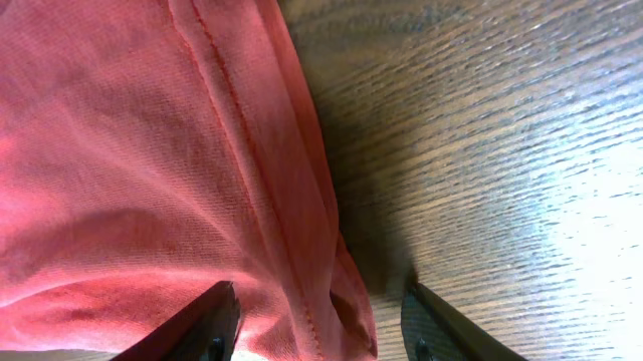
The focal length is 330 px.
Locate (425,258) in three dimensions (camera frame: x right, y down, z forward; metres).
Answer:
(0.030, 0.022, 0.092)

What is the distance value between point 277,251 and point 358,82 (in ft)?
0.15

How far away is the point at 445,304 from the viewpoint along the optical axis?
0.08 m

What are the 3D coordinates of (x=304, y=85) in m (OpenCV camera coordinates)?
(-0.003, -0.023, 0.081)

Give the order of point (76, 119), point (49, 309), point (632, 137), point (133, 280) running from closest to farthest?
point (632, 137) < point (76, 119) < point (133, 280) < point (49, 309)

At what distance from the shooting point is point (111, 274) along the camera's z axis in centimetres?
11.4

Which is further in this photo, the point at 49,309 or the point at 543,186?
the point at 49,309

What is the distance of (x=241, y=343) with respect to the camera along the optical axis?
0.11 m

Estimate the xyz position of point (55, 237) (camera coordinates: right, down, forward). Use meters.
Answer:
(-0.098, 0.022, 0.121)

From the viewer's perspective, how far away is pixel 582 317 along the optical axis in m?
0.09

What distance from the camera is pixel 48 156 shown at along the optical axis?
10.9 centimetres

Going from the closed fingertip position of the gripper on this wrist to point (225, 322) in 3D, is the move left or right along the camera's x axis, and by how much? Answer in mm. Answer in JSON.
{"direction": "left", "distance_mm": 25}

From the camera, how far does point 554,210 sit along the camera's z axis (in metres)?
0.08

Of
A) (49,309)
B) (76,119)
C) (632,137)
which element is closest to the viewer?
(632,137)

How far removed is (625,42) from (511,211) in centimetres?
4.0

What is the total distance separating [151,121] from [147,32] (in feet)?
0.07

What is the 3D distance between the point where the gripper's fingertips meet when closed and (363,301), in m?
0.01

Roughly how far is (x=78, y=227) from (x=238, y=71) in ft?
0.29

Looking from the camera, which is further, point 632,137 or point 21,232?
point 21,232

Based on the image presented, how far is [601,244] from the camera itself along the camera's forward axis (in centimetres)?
7.8

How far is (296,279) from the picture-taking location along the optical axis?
0.08 m

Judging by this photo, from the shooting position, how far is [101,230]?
11.2 centimetres

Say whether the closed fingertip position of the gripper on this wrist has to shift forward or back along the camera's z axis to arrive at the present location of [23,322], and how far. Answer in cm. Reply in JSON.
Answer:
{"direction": "forward", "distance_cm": 5.0}

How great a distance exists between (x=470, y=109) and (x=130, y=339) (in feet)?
0.48

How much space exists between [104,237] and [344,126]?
0.298 feet

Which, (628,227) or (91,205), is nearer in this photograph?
(628,227)

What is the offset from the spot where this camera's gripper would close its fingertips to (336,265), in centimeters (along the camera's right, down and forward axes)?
(0.5, -1.0, 0.0)
